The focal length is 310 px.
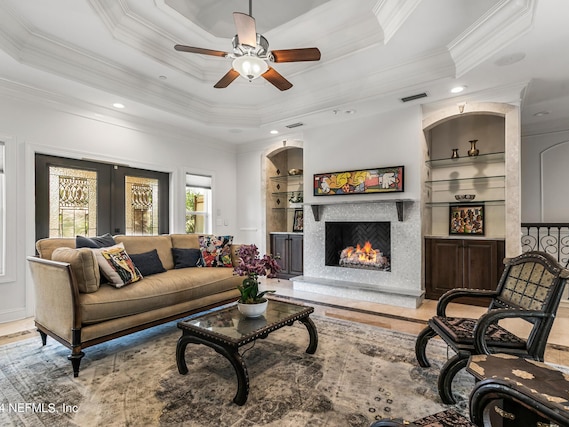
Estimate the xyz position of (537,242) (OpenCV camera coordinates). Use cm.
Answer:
(395, 45, 472)

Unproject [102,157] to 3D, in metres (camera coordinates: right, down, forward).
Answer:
(-2.62, -0.81, 4.42)

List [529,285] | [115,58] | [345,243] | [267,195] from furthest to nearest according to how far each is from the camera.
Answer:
[267,195], [345,243], [115,58], [529,285]

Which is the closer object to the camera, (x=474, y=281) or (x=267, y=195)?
(x=474, y=281)

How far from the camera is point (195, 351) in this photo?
2738 mm

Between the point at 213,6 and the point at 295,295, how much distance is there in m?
3.84

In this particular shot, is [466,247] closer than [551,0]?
No

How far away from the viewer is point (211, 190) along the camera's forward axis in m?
6.10

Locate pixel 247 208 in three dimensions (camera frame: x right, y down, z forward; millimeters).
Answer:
(-782, -106, 6467)

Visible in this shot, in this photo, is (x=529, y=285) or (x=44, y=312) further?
(x=44, y=312)

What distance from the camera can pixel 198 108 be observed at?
4911mm

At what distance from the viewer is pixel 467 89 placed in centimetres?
380

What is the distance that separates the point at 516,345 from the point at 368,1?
10.0ft

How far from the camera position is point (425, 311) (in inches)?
153

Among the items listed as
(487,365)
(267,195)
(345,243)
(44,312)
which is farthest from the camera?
(267,195)

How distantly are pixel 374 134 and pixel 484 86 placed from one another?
1474mm

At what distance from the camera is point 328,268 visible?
16.6 ft

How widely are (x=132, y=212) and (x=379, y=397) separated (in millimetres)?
4362

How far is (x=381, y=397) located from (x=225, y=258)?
2580 mm

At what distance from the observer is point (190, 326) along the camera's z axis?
89.8 inches

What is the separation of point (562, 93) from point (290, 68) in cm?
352

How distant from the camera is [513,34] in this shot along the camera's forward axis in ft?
8.82

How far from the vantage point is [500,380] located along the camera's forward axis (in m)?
1.07
